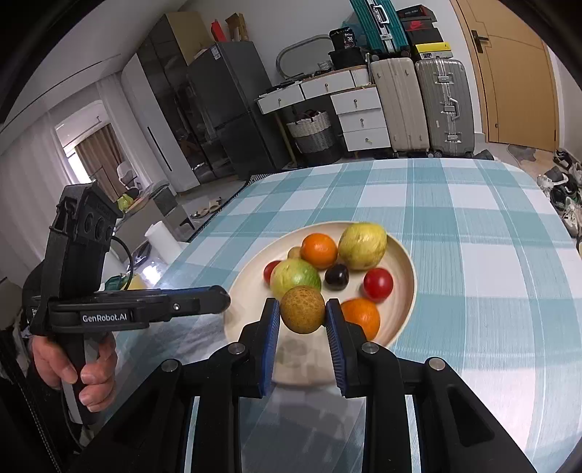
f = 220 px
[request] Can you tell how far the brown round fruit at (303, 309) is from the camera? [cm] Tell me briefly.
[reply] It's 12.2 cm away.
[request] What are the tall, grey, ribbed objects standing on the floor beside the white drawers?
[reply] Suitcases
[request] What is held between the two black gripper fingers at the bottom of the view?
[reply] A small, round, brown object
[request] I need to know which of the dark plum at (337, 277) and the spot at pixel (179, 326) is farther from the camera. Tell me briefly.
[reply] The spot at pixel (179, 326) is the more distant one.
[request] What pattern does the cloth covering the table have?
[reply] The cloth has a checked pattern of blue and white.
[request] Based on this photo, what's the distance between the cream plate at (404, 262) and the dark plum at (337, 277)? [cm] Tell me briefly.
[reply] roughly 7.3 cm
